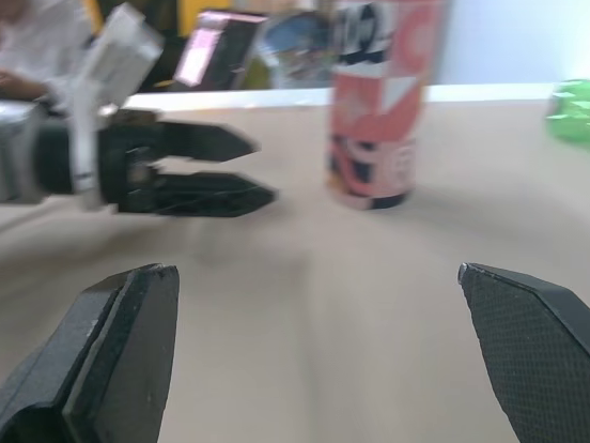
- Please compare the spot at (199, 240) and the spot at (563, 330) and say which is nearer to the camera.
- The spot at (563, 330).
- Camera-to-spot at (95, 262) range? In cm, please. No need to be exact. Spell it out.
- Twenty-four centimetres.
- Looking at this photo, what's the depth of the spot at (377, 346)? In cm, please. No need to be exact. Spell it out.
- Nineteen centimetres.
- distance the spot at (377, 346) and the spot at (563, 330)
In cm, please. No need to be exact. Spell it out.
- Twelve centimetres.
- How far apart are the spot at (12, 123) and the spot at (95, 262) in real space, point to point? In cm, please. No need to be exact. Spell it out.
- Nine centimetres.
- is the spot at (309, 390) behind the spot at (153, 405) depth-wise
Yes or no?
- Yes.
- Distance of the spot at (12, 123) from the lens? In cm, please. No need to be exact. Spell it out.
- Twenty-two centimetres.
